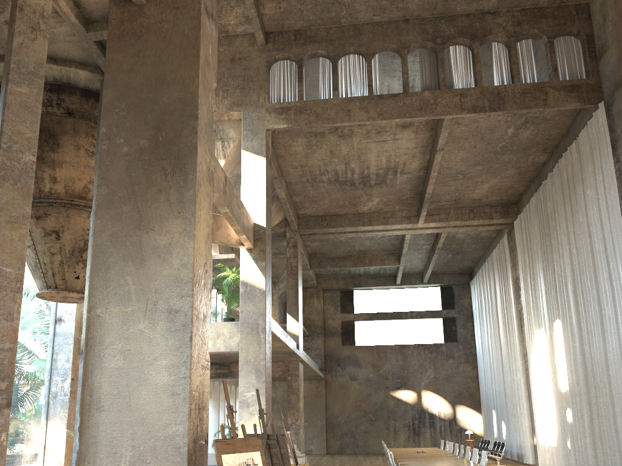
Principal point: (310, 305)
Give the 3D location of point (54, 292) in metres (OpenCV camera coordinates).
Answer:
(-3.88, -0.19, 8.09)

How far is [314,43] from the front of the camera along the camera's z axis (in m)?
13.6

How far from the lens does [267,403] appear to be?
472 inches

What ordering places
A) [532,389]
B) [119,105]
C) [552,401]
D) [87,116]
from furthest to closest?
[532,389], [552,401], [87,116], [119,105]

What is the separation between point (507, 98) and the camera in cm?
1270

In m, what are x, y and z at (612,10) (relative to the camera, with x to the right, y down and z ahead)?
(6.68, -6.54, 11.83)

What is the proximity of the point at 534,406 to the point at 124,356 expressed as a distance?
629 inches

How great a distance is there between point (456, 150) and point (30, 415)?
4259 cm

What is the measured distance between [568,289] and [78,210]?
40.9 feet

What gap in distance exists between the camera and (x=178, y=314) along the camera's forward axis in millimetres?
5217

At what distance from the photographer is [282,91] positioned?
1375cm

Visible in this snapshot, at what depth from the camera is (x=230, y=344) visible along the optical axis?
12.6 m

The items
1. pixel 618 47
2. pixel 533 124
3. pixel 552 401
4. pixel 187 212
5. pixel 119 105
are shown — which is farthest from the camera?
pixel 552 401

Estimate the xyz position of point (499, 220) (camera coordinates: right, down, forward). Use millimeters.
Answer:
(6955, -3121, 19684)

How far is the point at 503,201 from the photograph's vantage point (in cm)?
1935

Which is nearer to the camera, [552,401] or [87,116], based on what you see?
[87,116]

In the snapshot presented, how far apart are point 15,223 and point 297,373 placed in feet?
48.5

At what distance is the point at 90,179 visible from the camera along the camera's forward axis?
7886 millimetres

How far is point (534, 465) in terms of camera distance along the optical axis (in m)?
18.8

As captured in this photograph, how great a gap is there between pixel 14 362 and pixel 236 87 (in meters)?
10.7

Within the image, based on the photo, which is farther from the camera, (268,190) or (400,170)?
(400,170)

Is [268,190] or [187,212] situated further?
[268,190]

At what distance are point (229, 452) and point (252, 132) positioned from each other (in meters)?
10.0
